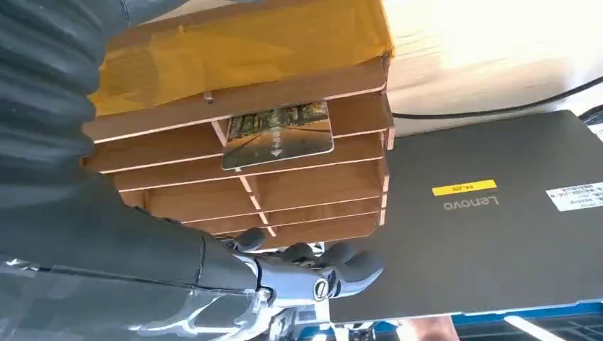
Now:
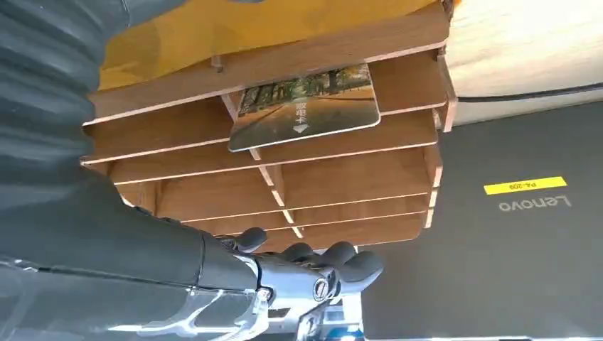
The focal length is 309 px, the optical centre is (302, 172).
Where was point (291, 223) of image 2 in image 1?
[266, 223]
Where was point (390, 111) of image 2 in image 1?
[345, 134]
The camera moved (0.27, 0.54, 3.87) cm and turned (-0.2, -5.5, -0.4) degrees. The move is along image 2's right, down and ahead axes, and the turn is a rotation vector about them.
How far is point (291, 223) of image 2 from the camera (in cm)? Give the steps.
Same point in image 1: (266, 223)
Lens distortion: small
With the camera's turn undone = (266, 223) rotated by (0.2, 5.5, 0.4) degrees = (295, 221)
Disparity in x = 295 − 291 = 4 px, too small to triangulate
Depth ≈ 23.5 cm
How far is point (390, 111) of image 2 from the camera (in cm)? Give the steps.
Same point in image 1: (345, 134)
Lens distortion: small
With the camera's turn undone = (345, 134) rotated by (0.2, 5.5, 0.4) degrees = (376, 133)
Disparity in y = 133 − 111 = 22 px
Pixels from centre = 133 − 172 = -39 px
Depth = (focal length × move down − pixels from centre × move ahead) ÷ disparity = (309 × 0.54 − (-39) × 3.87) ÷ 22 = (166.86 − (-150.93)) ÷ 22 = 317.79 ÷ 22 = 14.4 cm
